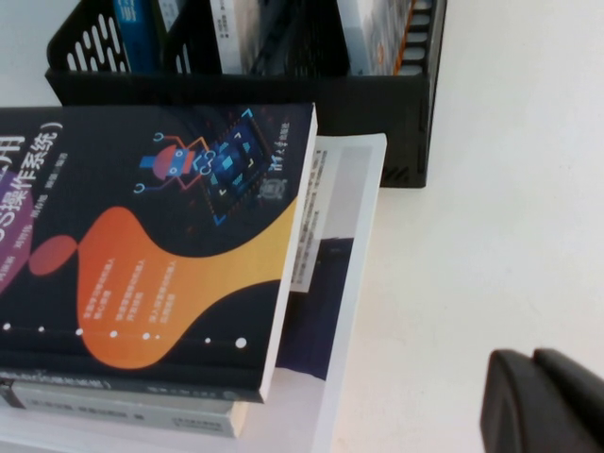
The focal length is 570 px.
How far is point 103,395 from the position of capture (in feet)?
0.818

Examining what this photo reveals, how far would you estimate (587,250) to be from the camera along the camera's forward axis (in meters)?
0.336

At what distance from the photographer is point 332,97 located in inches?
13.16

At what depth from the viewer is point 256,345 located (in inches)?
9.37

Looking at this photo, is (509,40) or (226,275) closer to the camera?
(226,275)

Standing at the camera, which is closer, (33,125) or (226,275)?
(226,275)

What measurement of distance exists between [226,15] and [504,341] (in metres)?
0.253

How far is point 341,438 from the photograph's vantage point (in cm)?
29.0

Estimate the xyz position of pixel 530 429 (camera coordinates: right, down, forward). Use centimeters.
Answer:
(3.4, 2.8, 8.5)

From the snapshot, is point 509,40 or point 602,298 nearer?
point 602,298

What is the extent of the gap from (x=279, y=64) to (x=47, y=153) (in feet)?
0.639

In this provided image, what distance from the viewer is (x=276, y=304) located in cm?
24.9

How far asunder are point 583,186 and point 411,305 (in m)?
0.139

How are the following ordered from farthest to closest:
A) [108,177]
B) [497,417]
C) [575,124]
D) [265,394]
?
[575,124], [108,177], [265,394], [497,417]

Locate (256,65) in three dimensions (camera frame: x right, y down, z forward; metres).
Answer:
(-0.031, -0.122, 0.405)

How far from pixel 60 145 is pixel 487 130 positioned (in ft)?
0.918

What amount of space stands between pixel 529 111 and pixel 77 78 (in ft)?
1.009

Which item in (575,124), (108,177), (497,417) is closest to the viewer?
(497,417)

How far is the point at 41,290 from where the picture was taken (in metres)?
0.271

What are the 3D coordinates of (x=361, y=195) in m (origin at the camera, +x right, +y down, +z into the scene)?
(0.035, -0.025, 0.327)

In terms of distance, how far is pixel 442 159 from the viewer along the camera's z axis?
1.297 ft

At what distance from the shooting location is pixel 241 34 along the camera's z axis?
371mm

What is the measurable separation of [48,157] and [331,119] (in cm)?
16.5
